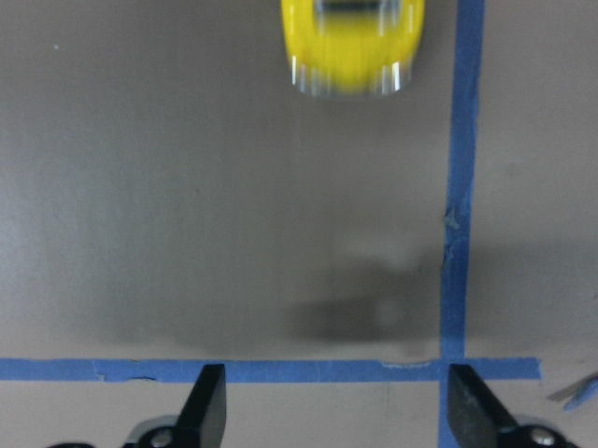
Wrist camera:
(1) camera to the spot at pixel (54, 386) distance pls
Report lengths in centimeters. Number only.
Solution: 18.7
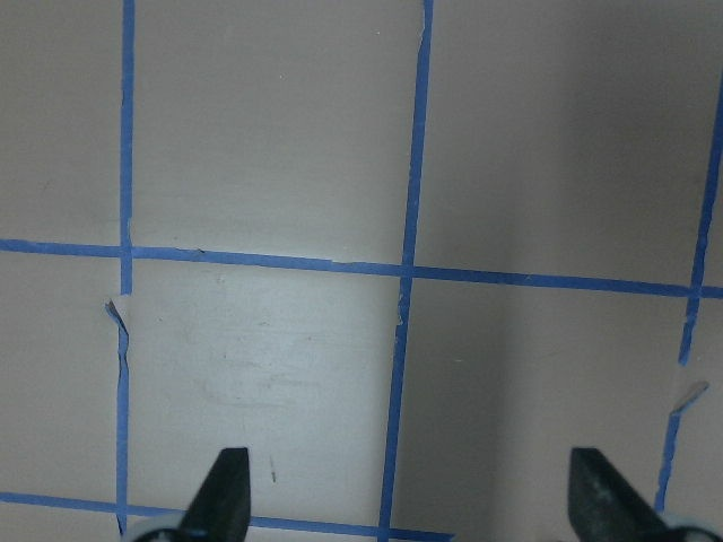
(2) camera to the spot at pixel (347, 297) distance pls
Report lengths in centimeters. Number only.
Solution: 44.8
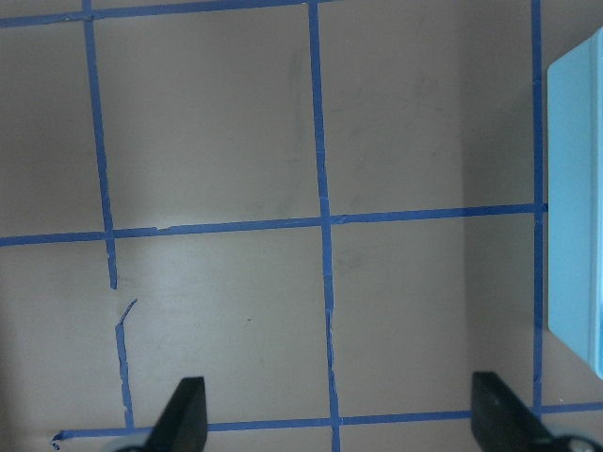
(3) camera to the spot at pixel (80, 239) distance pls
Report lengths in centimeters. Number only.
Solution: 49.8
